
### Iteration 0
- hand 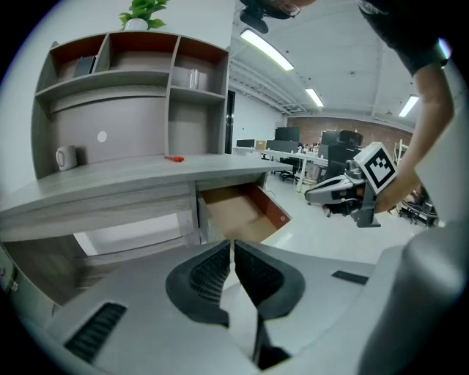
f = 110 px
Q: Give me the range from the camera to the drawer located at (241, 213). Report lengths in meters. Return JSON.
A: {"result_m": 0.30}
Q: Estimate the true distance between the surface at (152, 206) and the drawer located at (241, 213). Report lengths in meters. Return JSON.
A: {"result_m": 0.21}
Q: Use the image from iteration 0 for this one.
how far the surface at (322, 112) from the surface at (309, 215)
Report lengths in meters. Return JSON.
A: {"result_m": 4.62}
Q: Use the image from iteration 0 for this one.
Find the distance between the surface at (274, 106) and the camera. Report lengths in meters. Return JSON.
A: {"result_m": 3.73}

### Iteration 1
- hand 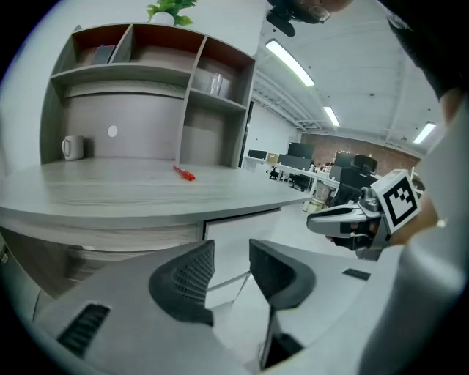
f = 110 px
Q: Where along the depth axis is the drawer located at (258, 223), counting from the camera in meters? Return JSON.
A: {"result_m": 0.24}
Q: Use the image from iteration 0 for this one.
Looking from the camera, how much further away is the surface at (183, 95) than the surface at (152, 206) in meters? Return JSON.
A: {"result_m": 0.21}
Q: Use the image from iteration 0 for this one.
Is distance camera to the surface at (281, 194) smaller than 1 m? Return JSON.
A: {"result": false}
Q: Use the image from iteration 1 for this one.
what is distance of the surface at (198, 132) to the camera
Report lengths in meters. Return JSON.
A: {"result_m": 0.47}
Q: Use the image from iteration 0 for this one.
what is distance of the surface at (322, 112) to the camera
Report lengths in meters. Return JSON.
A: {"result_m": 3.24}
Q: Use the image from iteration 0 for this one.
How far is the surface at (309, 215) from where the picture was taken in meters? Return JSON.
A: {"result_m": 1.36}
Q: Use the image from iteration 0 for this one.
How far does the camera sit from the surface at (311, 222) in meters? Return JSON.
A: {"result_m": 1.21}
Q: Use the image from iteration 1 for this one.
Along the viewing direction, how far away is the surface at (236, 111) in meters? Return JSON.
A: {"result_m": 0.45}
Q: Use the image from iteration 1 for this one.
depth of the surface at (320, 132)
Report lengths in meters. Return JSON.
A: {"result_m": 3.72}
